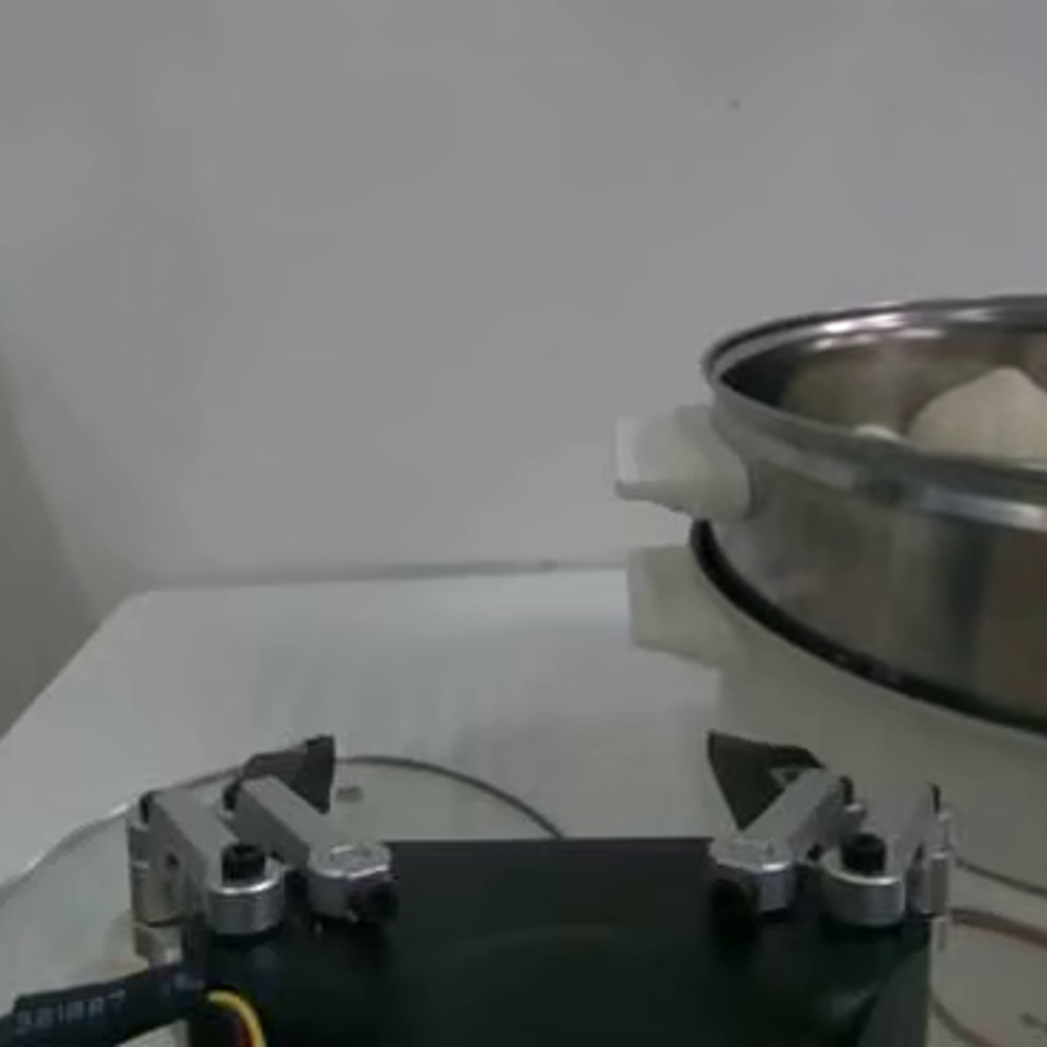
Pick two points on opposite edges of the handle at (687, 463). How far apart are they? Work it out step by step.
Actual size: about 4.6 cm
Endpoints: (615, 463), (743, 463)
Size in pixels = 743 - 615 = 128 px
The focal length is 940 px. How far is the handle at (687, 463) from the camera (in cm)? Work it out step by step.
Depth = focal length * actual size / size in pixels = 940 * 4.6 / 128 = 33.8 cm
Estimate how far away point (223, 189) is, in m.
0.643
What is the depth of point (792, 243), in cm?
63.0
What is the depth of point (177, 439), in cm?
71.0
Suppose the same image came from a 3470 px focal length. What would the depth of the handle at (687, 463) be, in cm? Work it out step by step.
Depth = focal length * actual size / size in pixels = 3470 * 4.6 / 128 = 124.7 cm
